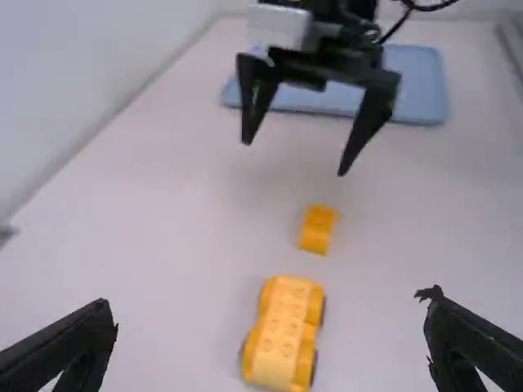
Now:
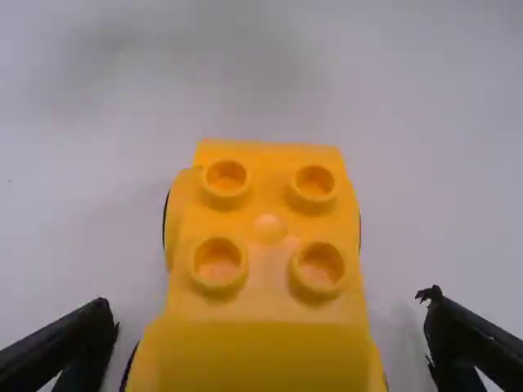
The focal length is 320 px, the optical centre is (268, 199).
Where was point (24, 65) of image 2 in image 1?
[230, 219]
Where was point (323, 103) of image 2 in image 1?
[362, 254]
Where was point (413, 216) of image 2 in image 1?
[392, 319]
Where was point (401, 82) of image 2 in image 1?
[407, 245]
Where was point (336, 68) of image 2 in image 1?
[373, 233]
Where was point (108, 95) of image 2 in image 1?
[265, 239]
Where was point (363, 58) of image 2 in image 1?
[390, 228]
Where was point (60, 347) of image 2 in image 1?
on the gripper
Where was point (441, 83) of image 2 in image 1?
[431, 248]
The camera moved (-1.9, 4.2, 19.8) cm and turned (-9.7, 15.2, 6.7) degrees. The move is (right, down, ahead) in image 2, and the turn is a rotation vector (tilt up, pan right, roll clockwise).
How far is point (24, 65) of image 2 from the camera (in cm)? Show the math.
Same point in image 1: (230, 219)
Lens distortion: small
With the camera's turn undone = (230, 219) rotated by (9.7, -15.2, -6.7) degrees = (138, 174)
Shift in x = 138 − 24 = 114 px
Pixels from centre = 138 − 268 = -130 px
Depth = (focal length × move right − pixels from centre × move ahead) ÷ shift = (320 × (-1.9) − (-130) × 19.8) ÷ 114 = (-608 − (-2574)) ÷ 114 = 1966 ÷ 114 = 17.2 cm
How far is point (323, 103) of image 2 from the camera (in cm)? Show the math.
Same point in image 1: (362, 254)
Lens distortion: small
With the camera's turn undone = (362, 254) rotated by (9.7, -15.2, -6.7) degrees = (276, 192)
Shift in y = 192 − 103 = 89 px
Pixels from centre = 192 − 199 = -7 px
Depth = (focal length × move down − pixels from centre × move ahead) ÷ shift = (320 × 4.2 − (-7) × 19.8) ÷ 89 = (1344 − (-138.6)) ÷ 89 = 1482.6 ÷ 89 = 16.7 cm
